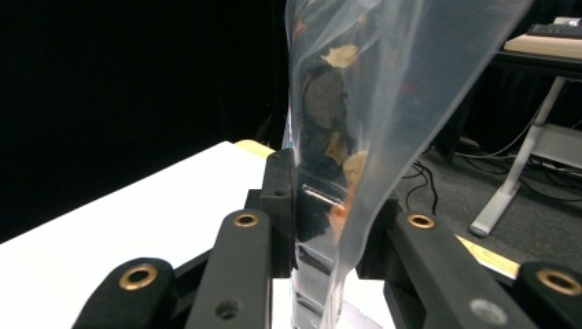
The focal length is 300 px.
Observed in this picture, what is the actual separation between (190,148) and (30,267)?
3.584ft

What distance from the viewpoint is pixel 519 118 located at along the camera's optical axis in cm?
152.5

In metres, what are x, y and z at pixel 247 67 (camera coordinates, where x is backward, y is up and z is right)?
(-1.497, 0.491, -0.211)

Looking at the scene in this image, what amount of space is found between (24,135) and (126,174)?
0.35m

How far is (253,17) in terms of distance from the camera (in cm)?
138.0

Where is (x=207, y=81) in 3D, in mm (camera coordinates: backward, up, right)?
(-1389, 392, -382)

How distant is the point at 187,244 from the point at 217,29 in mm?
1224

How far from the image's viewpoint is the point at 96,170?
3.643 feet

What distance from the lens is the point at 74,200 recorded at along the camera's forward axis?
3.519 ft

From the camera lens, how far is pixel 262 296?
2.05 inches

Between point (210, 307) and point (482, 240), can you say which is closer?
point (210, 307)

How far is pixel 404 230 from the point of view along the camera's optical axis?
0.233 feet

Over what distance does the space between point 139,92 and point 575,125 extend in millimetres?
1792

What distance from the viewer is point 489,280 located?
0.06 m

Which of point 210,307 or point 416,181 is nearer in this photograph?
point 210,307

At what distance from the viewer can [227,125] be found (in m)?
1.54

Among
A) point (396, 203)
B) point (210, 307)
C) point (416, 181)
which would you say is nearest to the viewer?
point (210, 307)
